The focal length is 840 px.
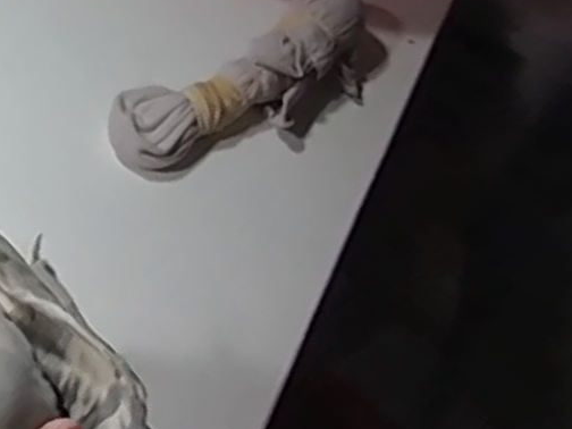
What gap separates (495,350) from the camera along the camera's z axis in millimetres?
1027

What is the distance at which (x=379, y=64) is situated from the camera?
1.734ft

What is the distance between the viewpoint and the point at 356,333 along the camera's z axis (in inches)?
41.74

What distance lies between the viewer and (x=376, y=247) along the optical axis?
89.0cm

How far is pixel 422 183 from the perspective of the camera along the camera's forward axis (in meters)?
0.837

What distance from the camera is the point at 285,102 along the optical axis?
1.509ft

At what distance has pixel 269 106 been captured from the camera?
47.2cm

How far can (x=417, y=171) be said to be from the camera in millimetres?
830

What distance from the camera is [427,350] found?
3.446ft
